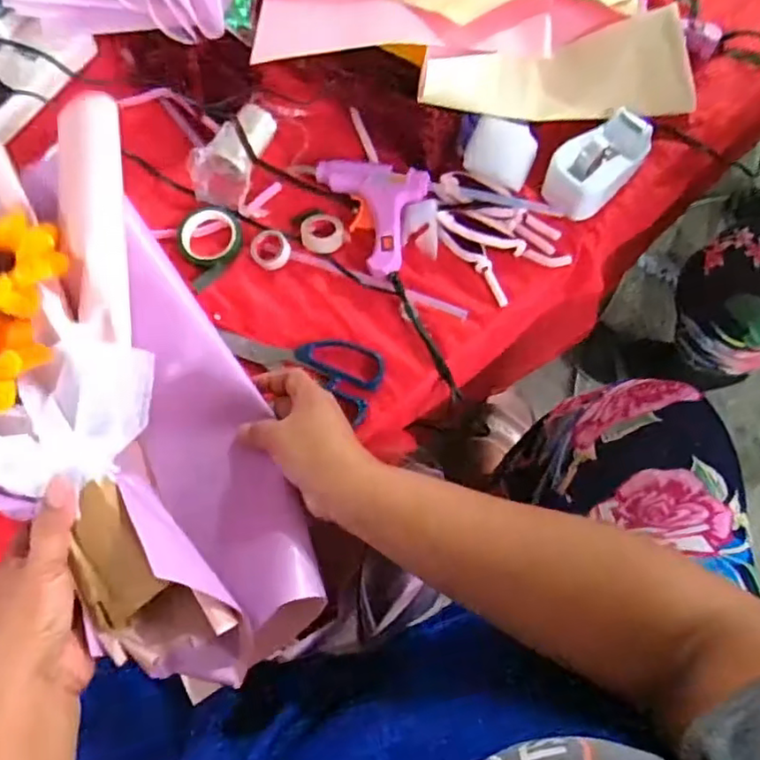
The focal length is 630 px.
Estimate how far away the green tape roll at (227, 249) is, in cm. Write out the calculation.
Edges: (203, 207), (203, 290)
Physical size ≈ 7.4 cm
Apparent size = 290 − 207 = 83 px
Depth = focal length × physical size ÷ apparent size = 630 × 7.4 ÷ 83 = 56.2 cm
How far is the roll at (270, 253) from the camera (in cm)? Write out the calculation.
Edges: (249, 250), (292, 250)
Physical size ≈ 3.8 cm
Apparent size = 292 − 249 = 43 px
Depth = focal length × physical size ÷ apparent size = 630 × 3.8 ÷ 43 = 55.7 cm
